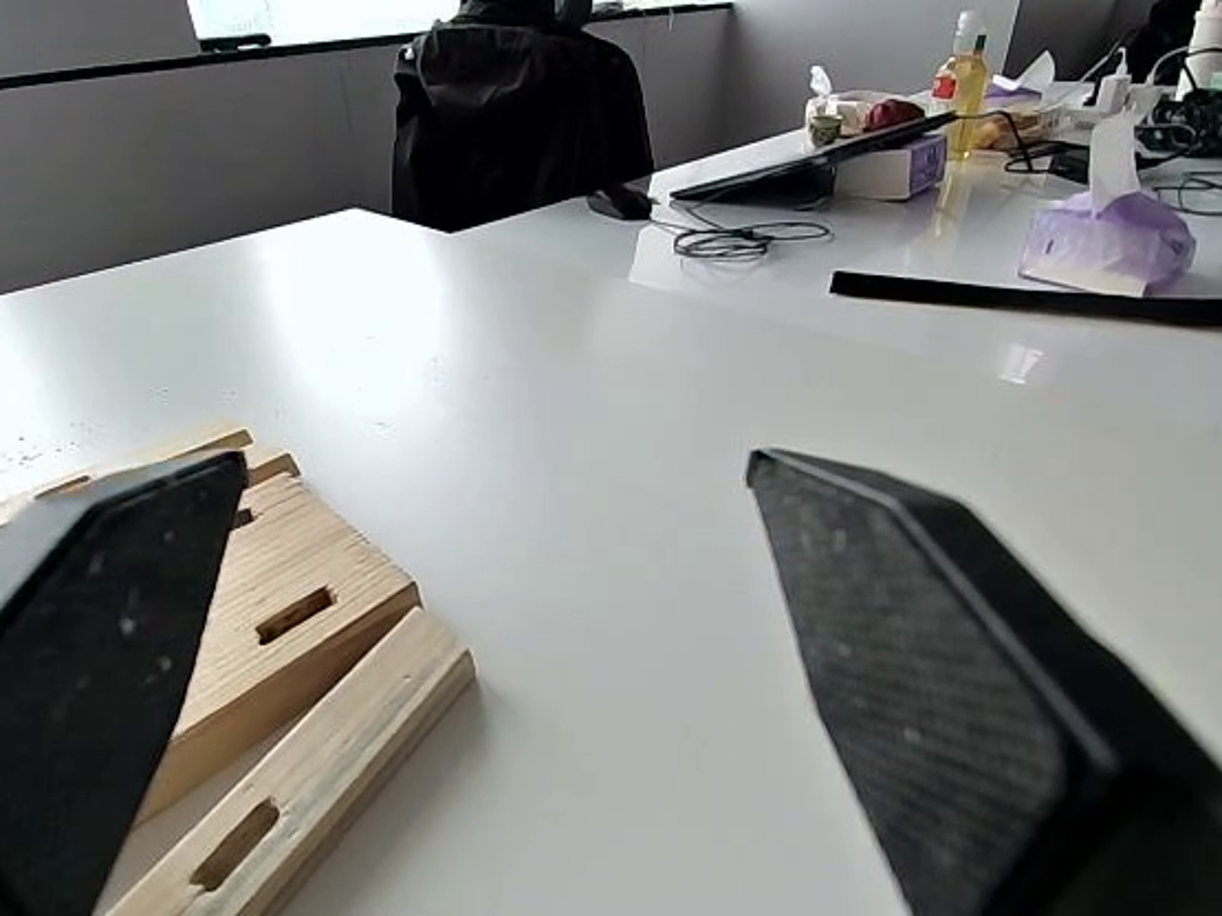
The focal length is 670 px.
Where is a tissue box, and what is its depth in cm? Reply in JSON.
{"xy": [912, 168], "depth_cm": 85.2}
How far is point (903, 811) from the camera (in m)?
0.067
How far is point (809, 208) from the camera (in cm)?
88.4
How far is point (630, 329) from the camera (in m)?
0.599
